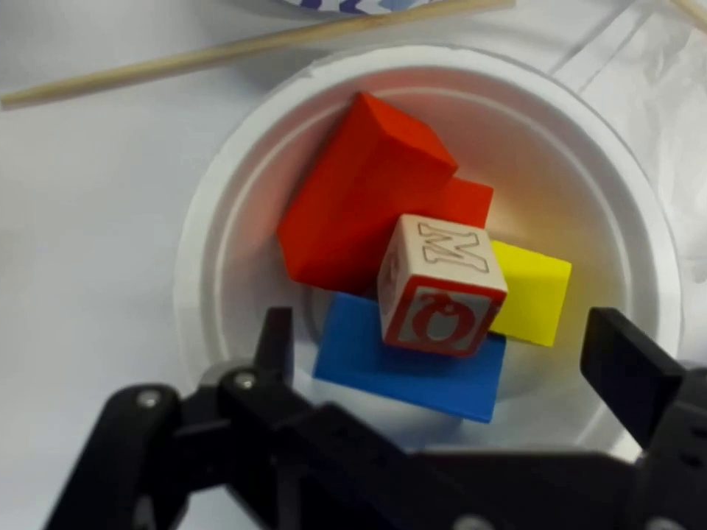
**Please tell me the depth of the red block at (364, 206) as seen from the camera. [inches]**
Roughly 6.7 inches.

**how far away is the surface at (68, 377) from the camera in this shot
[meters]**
The camera is 0.204 meters from the surface at (68, 377).

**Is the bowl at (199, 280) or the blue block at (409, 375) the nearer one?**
The bowl, it seems.

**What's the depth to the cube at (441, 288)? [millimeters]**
156 millimeters, roughly.

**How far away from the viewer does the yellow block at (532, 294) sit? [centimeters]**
19.1 centimeters from the camera.

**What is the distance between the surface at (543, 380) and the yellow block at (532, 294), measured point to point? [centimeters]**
Around 3.6 centimeters, point to point.

